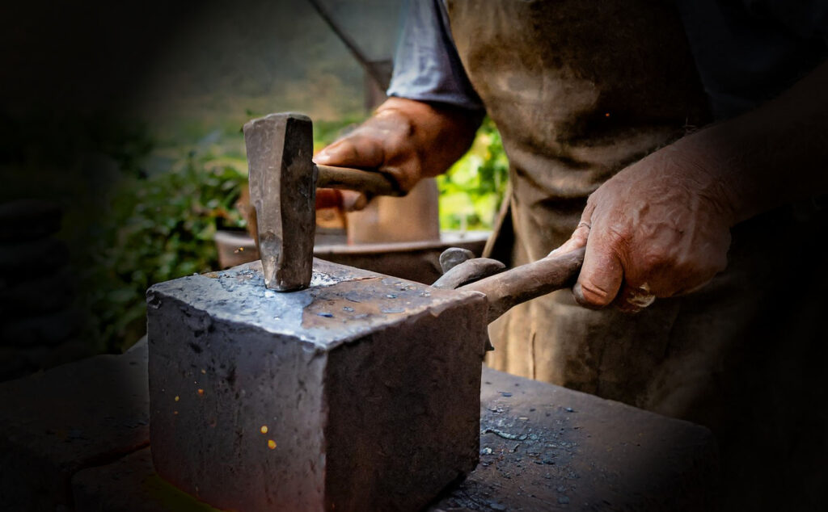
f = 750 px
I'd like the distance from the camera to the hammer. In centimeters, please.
60

